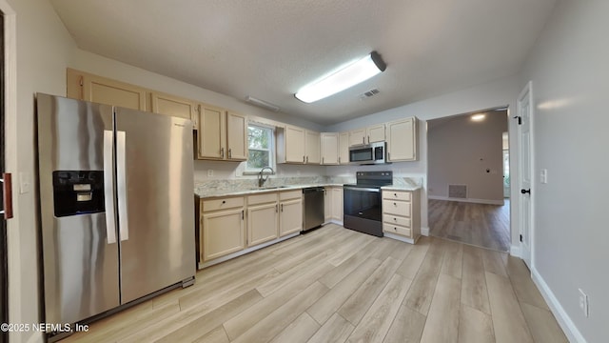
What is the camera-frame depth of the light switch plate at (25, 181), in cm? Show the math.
Opposite edges: (23, 172), (24, 193)
True span across the view: about 13.9 cm
Span in pixels = sqrt((24 - 23)^2 + (193 - 172)^2) = 21 px
Focal length: about 180 px
Depth = focal length * true span / span in pixels = 180 * 13.9 / 21 = 119.1 cm
